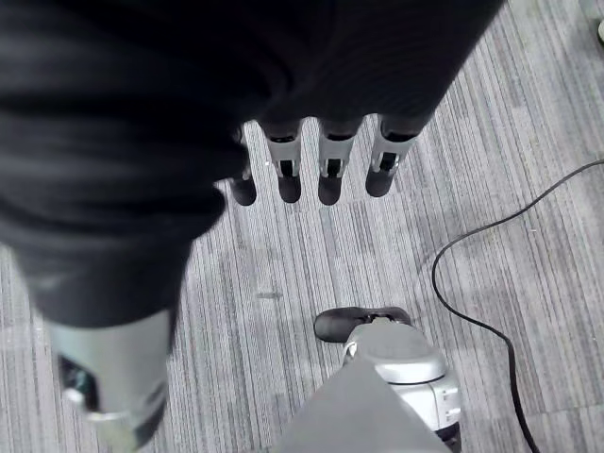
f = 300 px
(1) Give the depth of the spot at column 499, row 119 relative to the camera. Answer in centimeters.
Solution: Its depth is about 67.0 cm.
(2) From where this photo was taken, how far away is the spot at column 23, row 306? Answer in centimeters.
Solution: 77.6 cm or so.
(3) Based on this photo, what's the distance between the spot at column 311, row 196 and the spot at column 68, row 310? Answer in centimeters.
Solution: Looks like 62.5 cm.
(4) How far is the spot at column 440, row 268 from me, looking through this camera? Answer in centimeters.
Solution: It's about 63.3 cm away.
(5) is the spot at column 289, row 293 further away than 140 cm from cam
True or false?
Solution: false
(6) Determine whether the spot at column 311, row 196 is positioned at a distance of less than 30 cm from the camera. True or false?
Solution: false
